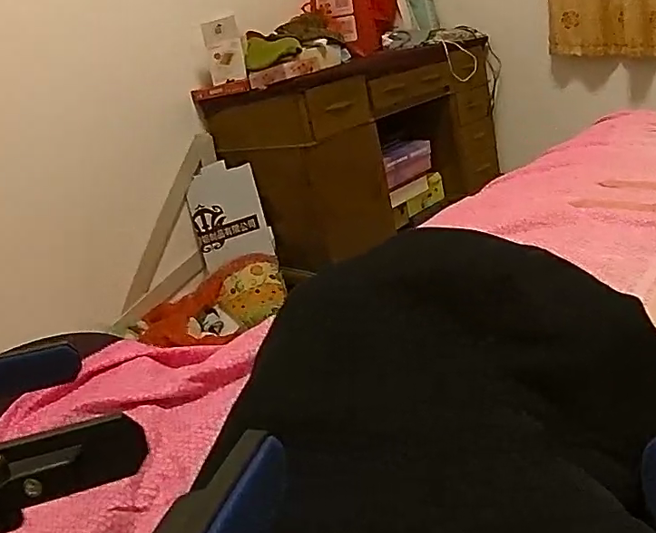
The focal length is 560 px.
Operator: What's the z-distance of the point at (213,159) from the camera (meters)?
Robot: 1.97 metres.
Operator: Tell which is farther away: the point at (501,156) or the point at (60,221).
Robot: The point at (501,156).
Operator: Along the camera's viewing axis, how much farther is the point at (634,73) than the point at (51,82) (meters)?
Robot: 0.30 metres.
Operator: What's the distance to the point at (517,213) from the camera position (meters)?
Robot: 0.77 metres.
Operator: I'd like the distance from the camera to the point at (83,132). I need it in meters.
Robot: 1.63 metres.
